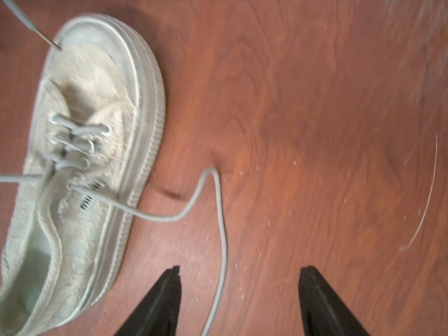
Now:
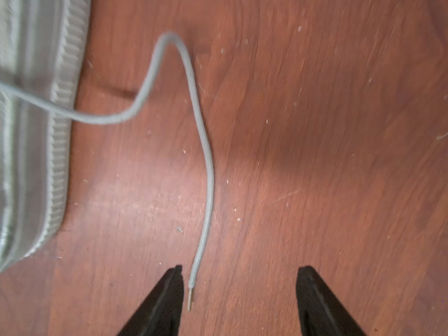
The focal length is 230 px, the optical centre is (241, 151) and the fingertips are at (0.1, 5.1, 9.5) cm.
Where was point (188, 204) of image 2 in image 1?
[205, 280]
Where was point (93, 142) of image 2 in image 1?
[145, 226]
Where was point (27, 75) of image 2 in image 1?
[122, 191]
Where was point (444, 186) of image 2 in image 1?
[409, 289]
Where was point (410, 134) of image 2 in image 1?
[378, 243]
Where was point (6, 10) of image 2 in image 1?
[121, 158]
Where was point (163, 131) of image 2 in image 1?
[194, 223]
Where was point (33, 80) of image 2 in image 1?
[124, 193]
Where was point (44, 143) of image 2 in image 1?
[118, 228]
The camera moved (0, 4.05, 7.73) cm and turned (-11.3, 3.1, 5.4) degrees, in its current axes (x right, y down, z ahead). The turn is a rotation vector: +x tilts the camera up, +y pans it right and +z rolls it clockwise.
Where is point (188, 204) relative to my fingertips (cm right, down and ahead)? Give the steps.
Match in image 1: (205, 280)
Lens distortion: small, but non-square pixels can throw off triangulation
Depth by eye ≈ 17.7 cm
Right of the camera ≈ -4.1 cm
Down from the camera ≈ 3.8 cm
Offset = (right, down, depth) − fingertips = (-4.1, 3.8, 17.7) − (0.1, 5.1, 9.5) = (-4.2, -1.3, 8.2) cm
Would the fingertips close on that exact spot? no
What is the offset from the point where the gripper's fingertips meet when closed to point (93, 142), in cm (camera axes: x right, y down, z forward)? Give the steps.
Match in image 1: (145, 226)
Lens distortion: small
Corrected for the turn = (145, 226) rotated by (11.3, -3.1, -5.4) degrees = (140, 188)
Parallax in x = 140 − 93 = 47 px
Pixels from centre = 140 − 241 = -101 px
Depth = (focal length × move right − pixels from centre × move ahead) ÷ parallax = (230 × 0 − (-101) × 7.73) ÷ 47 = (0 − (-780.73)) ÷ 47 = 780.73 ÷ 47 = 16.6 cm
Right of the camera = (x − centre x) × depth ÷ focal length = (93 − 241) × 16.6 ÷ 230 = -10.7 cm
Down from the camera = (y − centre y) × depth ÷ focal length = (142 − 151) × 16.6 ÷ 230 = -0.6 cm
Offset = (right, down, depth) − fingertips = (-10.7, -0.6, 16.6) − (0.1, 5.1, 9.5) = (-10.8, -5.7, 7.1) cm
Would the fingertips close on that exact spot? no
